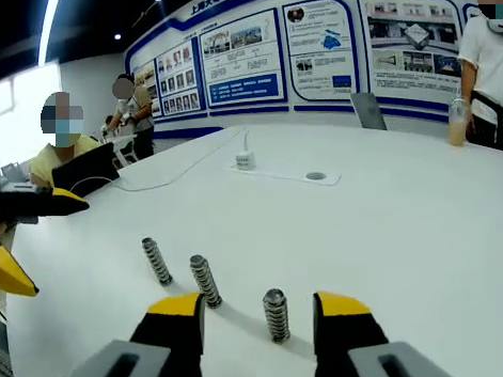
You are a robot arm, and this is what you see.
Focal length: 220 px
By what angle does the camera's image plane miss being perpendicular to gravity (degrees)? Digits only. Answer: 66
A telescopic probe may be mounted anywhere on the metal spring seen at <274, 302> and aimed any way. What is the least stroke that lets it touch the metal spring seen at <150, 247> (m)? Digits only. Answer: 0.128
